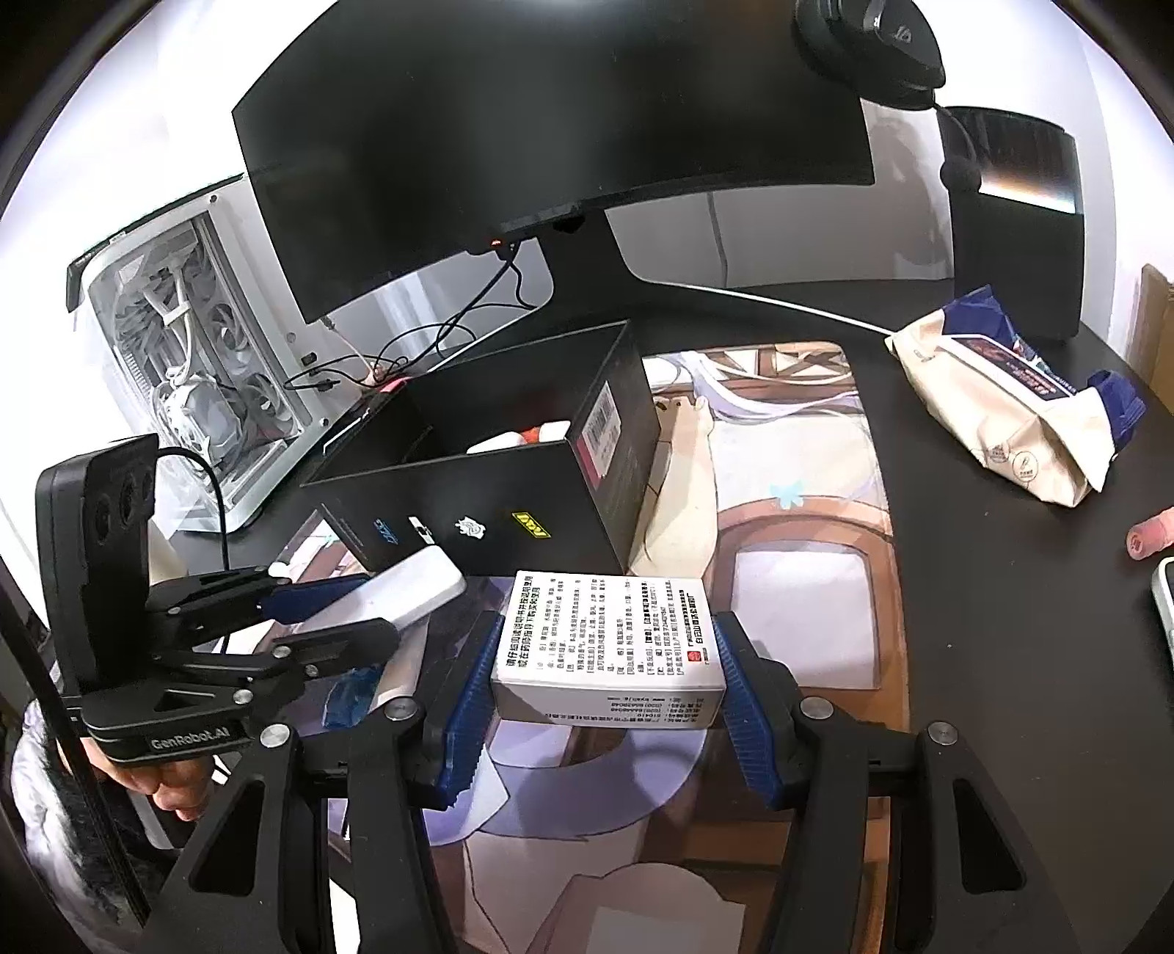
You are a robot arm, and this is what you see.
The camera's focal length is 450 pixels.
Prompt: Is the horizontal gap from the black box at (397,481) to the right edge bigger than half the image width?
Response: yes

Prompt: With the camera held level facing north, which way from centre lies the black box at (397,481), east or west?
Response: west

